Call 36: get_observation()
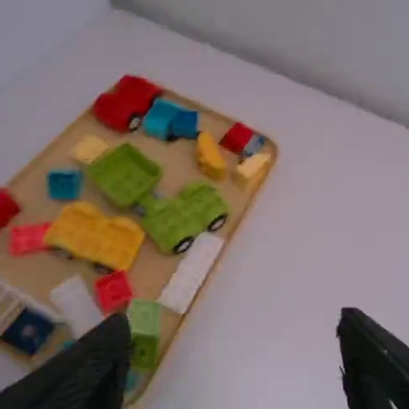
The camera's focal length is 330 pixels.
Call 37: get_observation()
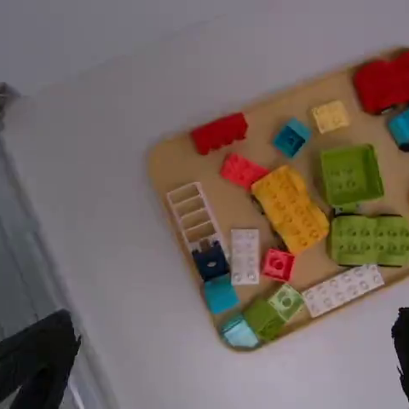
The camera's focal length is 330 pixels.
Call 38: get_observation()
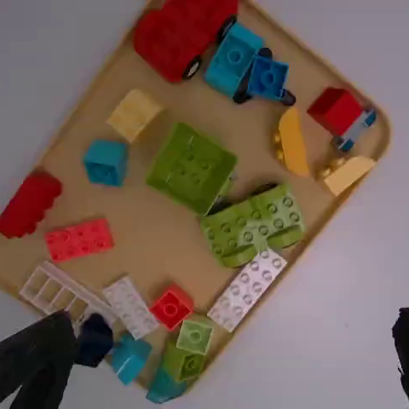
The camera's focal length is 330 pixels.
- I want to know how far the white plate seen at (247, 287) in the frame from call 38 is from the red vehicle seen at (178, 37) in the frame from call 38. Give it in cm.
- about 25 centimetres
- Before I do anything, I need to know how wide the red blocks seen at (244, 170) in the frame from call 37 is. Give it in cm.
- about 3 centimetres
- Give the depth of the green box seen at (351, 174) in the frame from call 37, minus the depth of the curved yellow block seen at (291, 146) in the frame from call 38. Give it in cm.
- 9 centimetres
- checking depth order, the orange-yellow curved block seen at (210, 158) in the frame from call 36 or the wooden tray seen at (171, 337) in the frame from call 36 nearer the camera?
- the wooden tray
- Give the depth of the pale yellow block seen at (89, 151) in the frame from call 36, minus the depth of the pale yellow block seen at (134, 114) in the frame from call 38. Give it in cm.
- 10 centimetres
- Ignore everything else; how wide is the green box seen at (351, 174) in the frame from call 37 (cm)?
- about 7 centimetres
